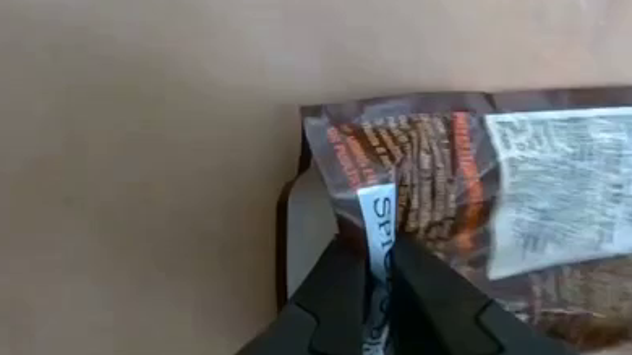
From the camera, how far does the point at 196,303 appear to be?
118mm

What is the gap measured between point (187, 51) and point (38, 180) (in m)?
0.038

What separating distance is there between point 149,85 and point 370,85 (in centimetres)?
4.7

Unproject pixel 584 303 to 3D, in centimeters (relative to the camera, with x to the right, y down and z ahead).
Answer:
(7.5, 3.5, 14.6)

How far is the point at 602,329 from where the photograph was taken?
15.1 cm

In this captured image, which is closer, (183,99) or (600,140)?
(183,99)

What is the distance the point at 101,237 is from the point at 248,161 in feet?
0.111

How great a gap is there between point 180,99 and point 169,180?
0.056 feet

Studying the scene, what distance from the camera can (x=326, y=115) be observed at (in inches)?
4.38

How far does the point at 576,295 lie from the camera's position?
14.4 cm

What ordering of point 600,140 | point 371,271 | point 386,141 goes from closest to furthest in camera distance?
point 371,271 < point 386,141 < point 600,140

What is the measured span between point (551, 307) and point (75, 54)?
0.131 metres

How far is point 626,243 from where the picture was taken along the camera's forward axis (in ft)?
0.481

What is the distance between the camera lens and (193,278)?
0.383ft

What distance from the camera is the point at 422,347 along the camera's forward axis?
0.075 m

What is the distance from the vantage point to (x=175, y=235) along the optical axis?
4.46 inches

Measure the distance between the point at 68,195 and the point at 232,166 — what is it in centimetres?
3.3

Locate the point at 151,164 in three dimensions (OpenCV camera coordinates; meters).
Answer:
(-0.034, -0.003, 0.108)

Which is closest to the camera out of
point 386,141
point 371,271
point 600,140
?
point 371,271

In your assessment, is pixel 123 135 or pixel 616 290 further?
pixel 616 290

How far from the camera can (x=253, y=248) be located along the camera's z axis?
11.9 cm

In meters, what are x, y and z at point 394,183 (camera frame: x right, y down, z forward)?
(0.016, 0.001, 0.108)

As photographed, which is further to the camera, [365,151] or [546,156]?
[546,156]
